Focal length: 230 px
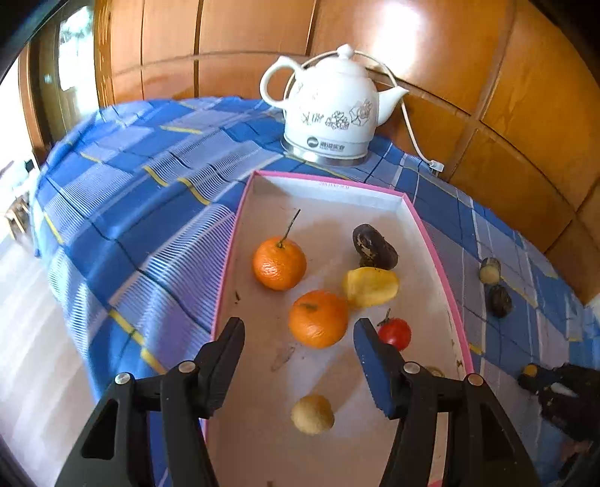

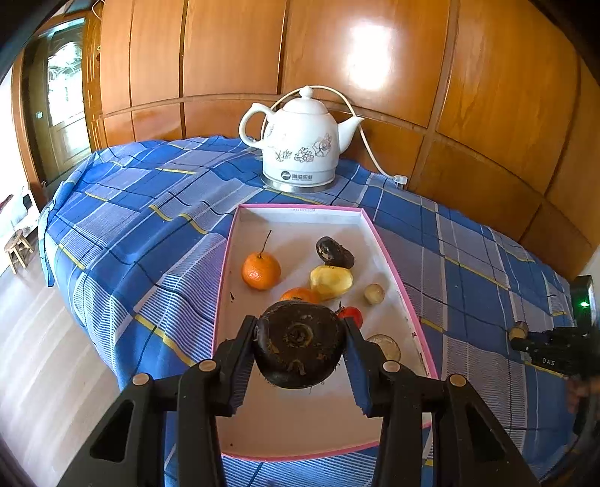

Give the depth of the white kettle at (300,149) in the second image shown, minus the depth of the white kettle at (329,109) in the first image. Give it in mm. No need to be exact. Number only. 94
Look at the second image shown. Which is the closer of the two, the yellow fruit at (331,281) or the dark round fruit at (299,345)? dark round fruit
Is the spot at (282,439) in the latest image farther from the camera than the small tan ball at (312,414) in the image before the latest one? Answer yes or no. yes
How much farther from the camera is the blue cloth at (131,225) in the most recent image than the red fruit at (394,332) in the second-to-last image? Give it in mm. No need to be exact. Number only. 145
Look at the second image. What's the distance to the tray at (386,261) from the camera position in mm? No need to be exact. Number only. 263
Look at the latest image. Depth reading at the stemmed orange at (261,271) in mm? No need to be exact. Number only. 229
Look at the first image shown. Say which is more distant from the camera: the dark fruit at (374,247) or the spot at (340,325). dark fruit at (374,247)
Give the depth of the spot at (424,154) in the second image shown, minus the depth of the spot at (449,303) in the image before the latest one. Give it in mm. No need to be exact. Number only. 278
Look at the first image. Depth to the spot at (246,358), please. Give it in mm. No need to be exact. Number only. 147
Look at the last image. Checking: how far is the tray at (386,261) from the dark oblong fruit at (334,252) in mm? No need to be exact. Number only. 66
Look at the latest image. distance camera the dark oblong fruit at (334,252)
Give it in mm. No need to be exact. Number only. 253
